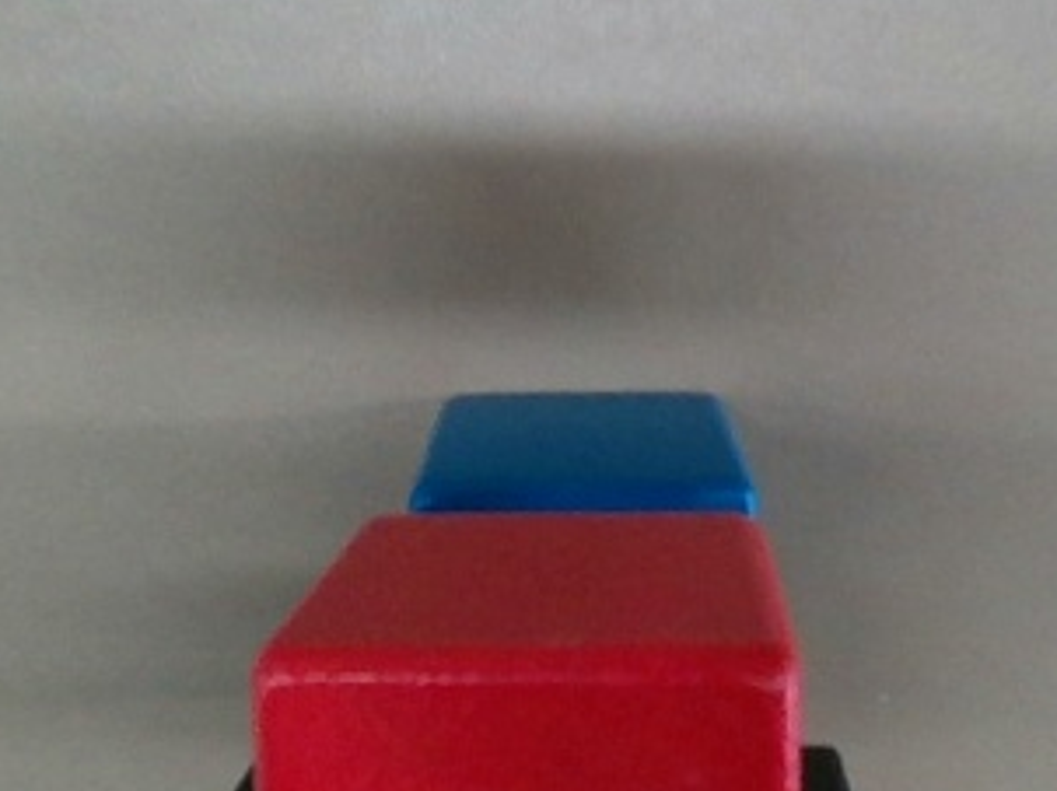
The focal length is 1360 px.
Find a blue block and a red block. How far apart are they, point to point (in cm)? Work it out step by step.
Blue block: pixel (505, 449), depth: about 20.6 cm
Red block: pixel (526, 719), depth: about 12.8 cm
Difference in the image plane: about 2.1 cm
Depth difference = 20.6 - 12.8 = 7.8 cm
Straight-line distance = sqrt(difference in the image plane^2 + depth difference^2) = sqrt(2.1^2 + 7.8^2) = 8.1 cm
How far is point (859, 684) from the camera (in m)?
0.25
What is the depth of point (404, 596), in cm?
14.5
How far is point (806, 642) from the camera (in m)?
0.25
